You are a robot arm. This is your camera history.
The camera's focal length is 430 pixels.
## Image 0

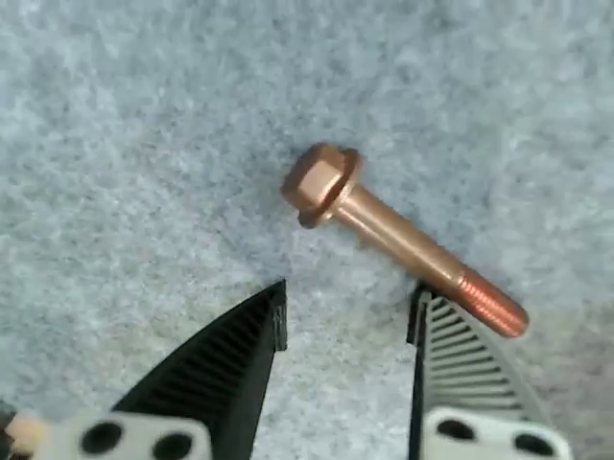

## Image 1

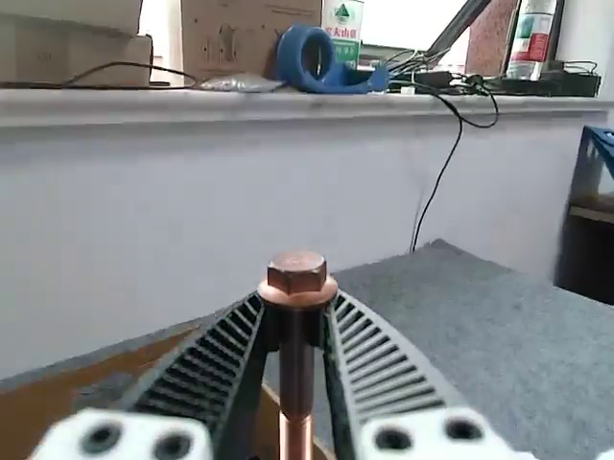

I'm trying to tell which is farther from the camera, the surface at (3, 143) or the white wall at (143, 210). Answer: white wall at (143, 210)
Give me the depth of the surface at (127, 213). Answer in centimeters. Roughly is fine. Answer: 44
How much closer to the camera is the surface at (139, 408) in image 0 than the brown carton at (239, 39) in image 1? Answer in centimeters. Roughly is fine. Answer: 43
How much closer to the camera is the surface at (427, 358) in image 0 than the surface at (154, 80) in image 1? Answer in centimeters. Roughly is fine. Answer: 38
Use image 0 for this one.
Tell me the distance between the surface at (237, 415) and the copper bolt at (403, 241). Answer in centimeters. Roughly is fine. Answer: 6
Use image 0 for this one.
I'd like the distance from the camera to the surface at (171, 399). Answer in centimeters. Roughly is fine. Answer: 9
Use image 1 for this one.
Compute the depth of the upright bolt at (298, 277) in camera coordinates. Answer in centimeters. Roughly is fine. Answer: 12
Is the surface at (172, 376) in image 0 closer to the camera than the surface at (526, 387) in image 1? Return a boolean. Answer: true
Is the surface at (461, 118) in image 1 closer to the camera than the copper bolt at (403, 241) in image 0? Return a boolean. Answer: false
